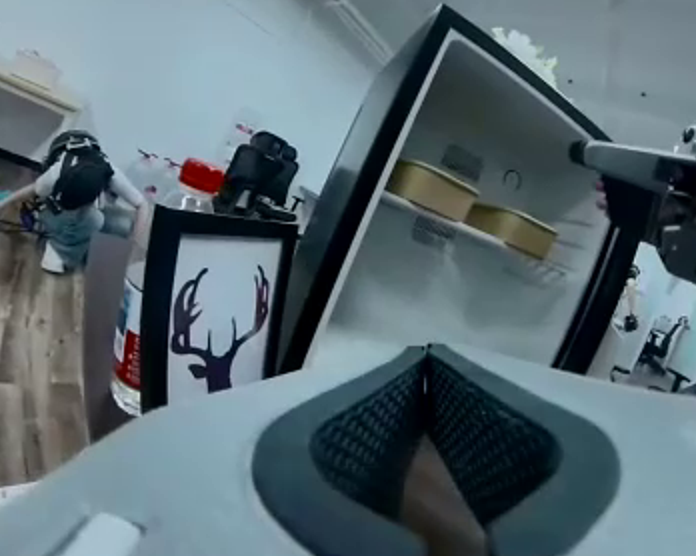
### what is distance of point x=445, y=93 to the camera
0.4m

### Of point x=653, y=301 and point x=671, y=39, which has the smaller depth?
Point x=671, y=39

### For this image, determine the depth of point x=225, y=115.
2.7m

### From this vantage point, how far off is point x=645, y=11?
1.2m

